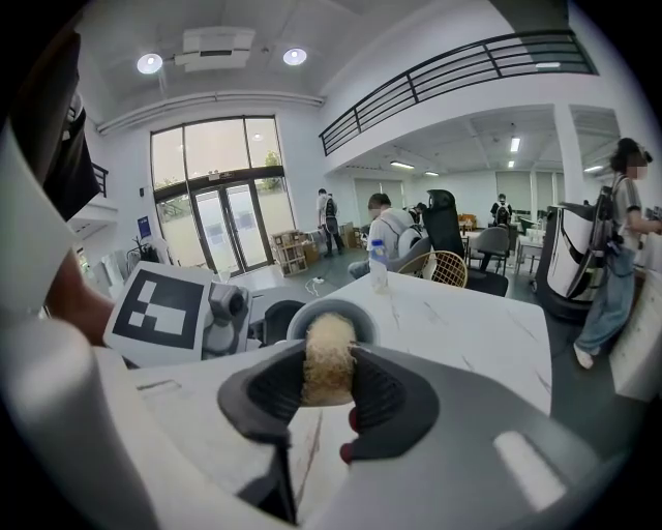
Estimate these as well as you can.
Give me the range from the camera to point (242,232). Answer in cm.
Depth: 380.2 centimetres.
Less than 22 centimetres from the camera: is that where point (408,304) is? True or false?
false
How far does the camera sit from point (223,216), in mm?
About 3493 millimetres from the camera.
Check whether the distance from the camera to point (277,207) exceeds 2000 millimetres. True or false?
true
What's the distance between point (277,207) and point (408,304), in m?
It comes to 4.521 metres.
